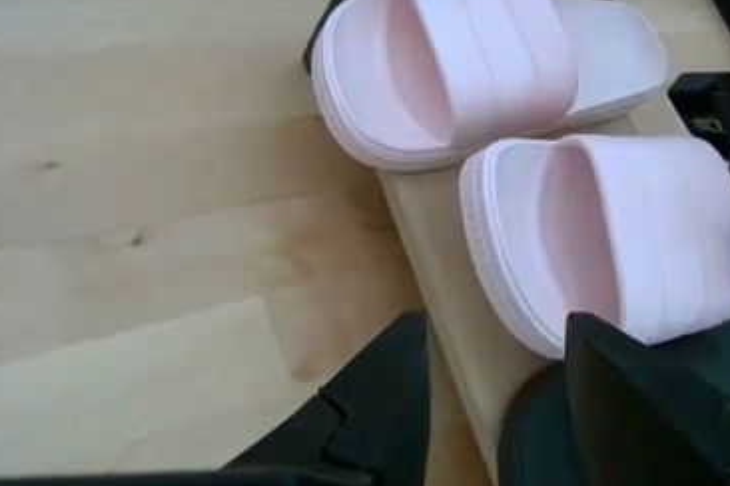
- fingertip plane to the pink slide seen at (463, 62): 21 centimeters
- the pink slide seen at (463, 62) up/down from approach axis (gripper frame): up: 2 centimeters
